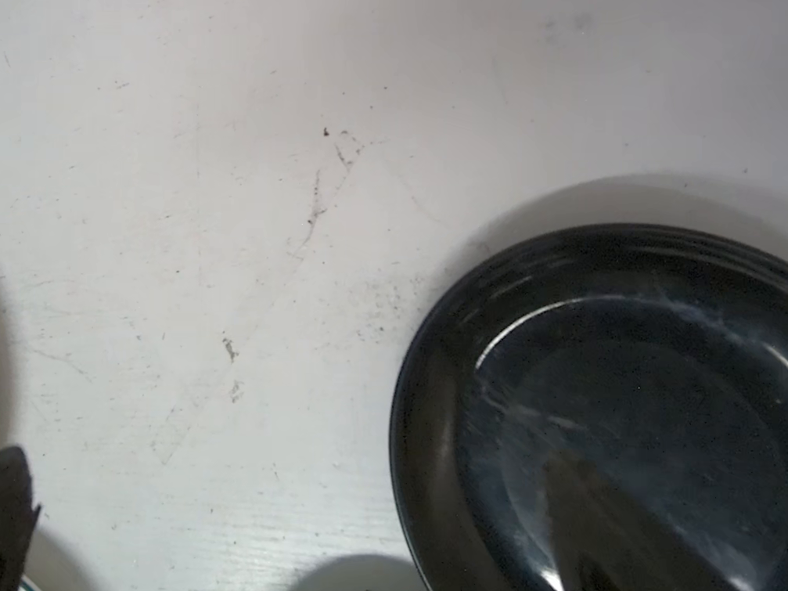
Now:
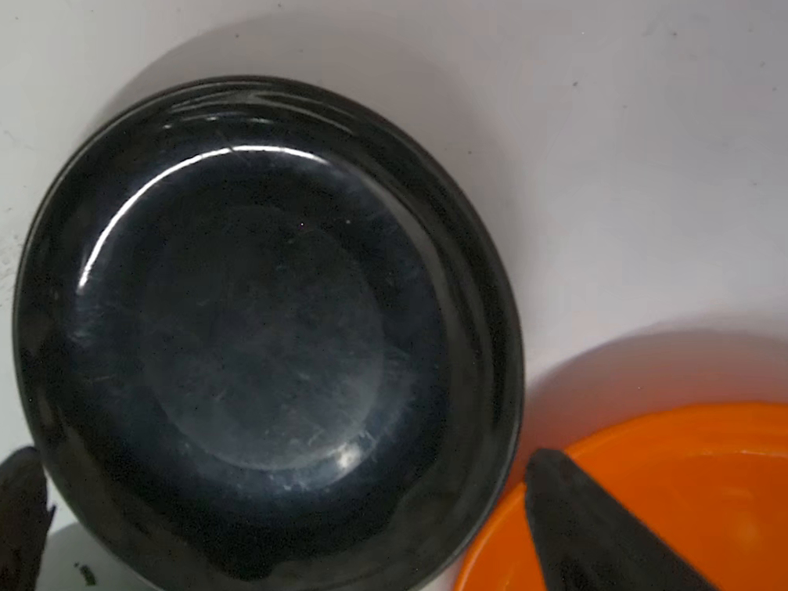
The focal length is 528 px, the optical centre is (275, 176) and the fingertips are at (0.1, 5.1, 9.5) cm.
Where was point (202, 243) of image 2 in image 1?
[597, 366]
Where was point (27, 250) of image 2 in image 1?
[434, 316]
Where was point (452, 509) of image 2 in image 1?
out of view
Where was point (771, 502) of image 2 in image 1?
out of view
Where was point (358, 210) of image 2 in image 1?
out of view
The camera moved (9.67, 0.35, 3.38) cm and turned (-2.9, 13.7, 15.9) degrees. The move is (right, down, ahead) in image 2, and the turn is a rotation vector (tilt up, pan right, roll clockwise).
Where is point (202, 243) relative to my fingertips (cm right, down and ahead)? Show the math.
Same point in image 1: (597, 366)
Lens distortion: small
Without the rotation = (597, 366) rotated by (2.9, -13.7, -15.9) degrees = (472, 250)
Parallax in x = 472 - 202 = 270 px
Pixels from centre = 472 - 275 = 197 px
Depth = (focal length * move right - pixels from centre * move ahead) / parallax = (528 * 9.67 - 197 * 3.38) / 270 = (5105.76 - 665.86) / 270 = 4439.9 / 270 = 16.4 cm
Right of the camera: about -2.3 cm
Down from the camera: about 1.9 cm
Offset = (right, down, depth) - fingertips = (-2.3, 1.9, 16.4) - (0.1, 5.1, 9.5) = (-2.4, -3.2, 6.9) cm
Is that point where the fingertips would close? no
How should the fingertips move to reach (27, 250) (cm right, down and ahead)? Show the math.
Same point in image 1: (434, 316)
Lens distortion: small
Without the rotation = (434, 316) rotated by (2.9, -13.7, -15.9) degrees = (330, 253)
Parallax in x = 330 - 27 = 303 px
Pixels from centre = 330 - 275 = 55 px
Depth = (focal length * move right - pixels from centre * move ahead) / parallax = (528 * 9.67 - 55 * 3.38) / 303 = (5105.76 - 185.9) / 303 = 4919.86 / 303 = 16.2 cm
Right of the camera: about -7.6 cm
Down from the camera: about 2.1 cm
Offset = (right, down, depth) - fingertips = (-7.6, 2.1, 16.2) - (0.1, 5.1, 9.5) = (-7.7, -3.0, 6.7) cm
Is that point where the fingertips would close? no
